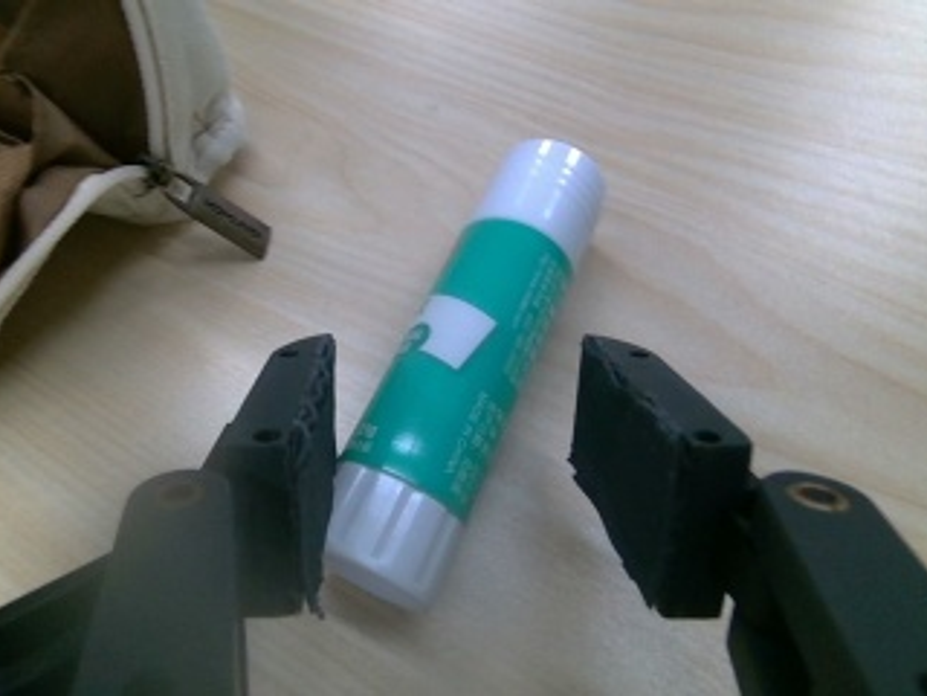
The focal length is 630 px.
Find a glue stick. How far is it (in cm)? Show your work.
Pixel: (470, 375)
Edge pixels: (403, 341), (517, 390)
Apparent span = sqrt((517 - 403)**2 + (390 - 341)**2) = 124 px
Physical span ~ 2.3 cm
Depth = focal length * physical span / apparent span = 630 * 2.3 / 124 = 11.7 cm
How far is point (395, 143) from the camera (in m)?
0.174
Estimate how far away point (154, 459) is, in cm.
12.9
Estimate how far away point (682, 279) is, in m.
0.149
